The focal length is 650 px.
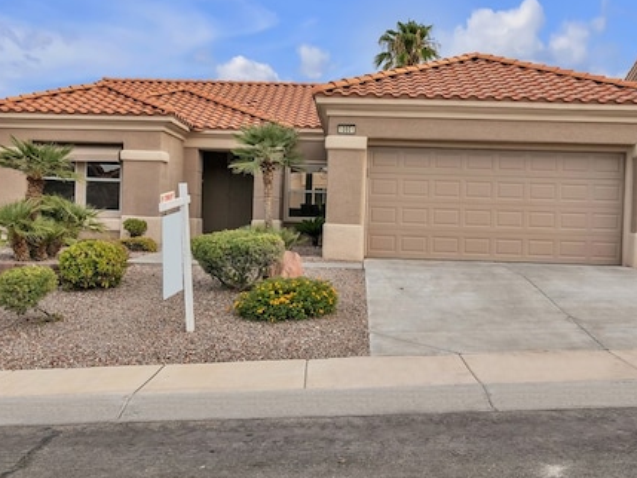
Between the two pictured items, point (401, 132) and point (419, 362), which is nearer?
point (419, 362)

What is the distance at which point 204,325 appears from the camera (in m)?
9.12

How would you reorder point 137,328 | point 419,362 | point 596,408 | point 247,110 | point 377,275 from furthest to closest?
point 247,110 > point 377,275 > point 137,328 > point 419,362 > point 596,408

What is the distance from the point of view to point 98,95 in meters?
18.7

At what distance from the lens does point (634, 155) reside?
45.7 ft

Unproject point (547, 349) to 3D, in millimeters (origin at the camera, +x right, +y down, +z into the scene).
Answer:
(2912, 1408, 8274)

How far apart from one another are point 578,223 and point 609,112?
2.46m

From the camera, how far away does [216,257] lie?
10282 millimetres

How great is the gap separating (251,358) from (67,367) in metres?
2.28

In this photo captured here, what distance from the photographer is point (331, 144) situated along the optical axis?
46.5 feet

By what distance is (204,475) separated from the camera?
15.4 feet

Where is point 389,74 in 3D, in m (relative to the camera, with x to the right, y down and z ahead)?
(1.70, -3.92, 15.43)

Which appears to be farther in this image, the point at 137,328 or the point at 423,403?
the point at 137,328

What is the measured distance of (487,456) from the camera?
4949mm

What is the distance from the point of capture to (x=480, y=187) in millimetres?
14415

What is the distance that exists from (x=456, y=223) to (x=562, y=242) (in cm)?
236

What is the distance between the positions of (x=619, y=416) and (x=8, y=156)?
11684 mm

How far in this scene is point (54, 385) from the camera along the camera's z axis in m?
7.24

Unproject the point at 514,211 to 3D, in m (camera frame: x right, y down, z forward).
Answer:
(4.34, -0.61, 14.35)

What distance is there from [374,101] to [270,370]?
8.20 metres

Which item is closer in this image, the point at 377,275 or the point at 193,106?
the point at 377,275

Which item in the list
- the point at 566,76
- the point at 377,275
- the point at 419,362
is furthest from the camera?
the point at 566,76

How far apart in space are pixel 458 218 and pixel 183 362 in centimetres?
821
